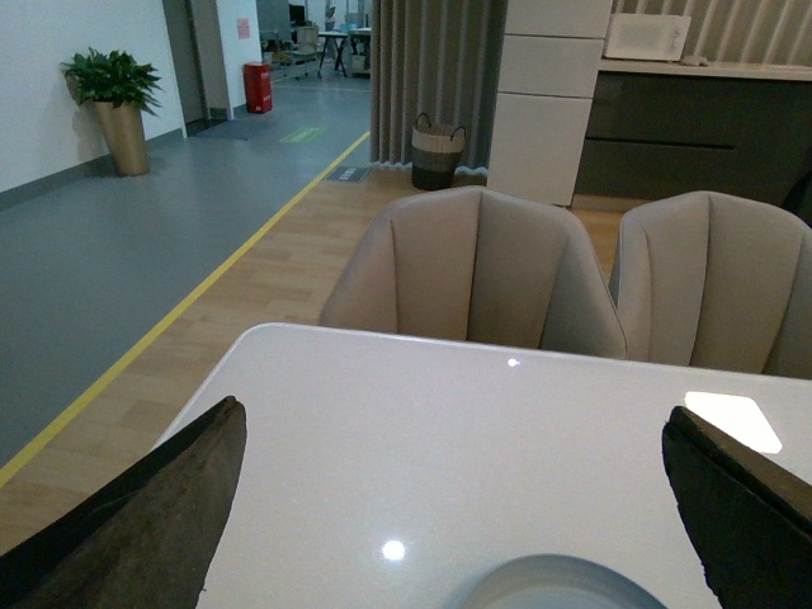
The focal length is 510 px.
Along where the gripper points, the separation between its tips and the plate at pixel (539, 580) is 182 mm.
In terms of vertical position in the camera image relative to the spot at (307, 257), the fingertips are further down.
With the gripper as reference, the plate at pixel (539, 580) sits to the right.
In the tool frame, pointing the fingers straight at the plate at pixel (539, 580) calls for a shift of 107 mm to the right and 347 mm down.
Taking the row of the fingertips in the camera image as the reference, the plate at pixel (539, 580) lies below it.
